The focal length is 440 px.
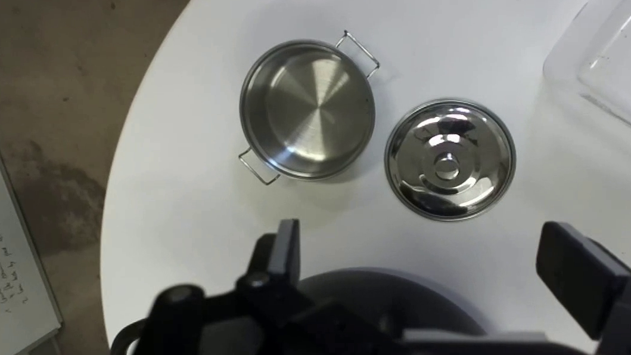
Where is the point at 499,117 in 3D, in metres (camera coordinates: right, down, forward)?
(0.131, -0.042, 0.306)

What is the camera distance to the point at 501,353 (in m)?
0.09

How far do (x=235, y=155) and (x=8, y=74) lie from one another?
4.473ft

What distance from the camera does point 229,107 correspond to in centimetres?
37.2

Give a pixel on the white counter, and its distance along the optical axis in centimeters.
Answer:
(192, 210), 41.3 centimeters

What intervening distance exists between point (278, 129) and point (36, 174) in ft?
4.62

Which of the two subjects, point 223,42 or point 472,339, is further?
point 223,42

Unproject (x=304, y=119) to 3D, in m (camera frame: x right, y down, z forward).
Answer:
(-0.008, -0.046, 0.352)

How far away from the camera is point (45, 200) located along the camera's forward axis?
1.49 metres

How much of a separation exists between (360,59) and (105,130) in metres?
1.21

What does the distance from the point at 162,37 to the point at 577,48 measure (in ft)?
3.70

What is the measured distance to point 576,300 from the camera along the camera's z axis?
0.13 metres

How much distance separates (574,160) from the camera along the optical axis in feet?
0.98

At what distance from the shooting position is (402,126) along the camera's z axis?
0.33m

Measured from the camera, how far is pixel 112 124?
1.33 metres

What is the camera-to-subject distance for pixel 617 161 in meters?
0.29

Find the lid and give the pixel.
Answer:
(450,150)

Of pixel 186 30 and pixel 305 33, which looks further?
pixel 186 30

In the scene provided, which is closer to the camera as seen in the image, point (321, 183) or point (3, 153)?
point (321, 183)

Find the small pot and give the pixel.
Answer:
[308,110]
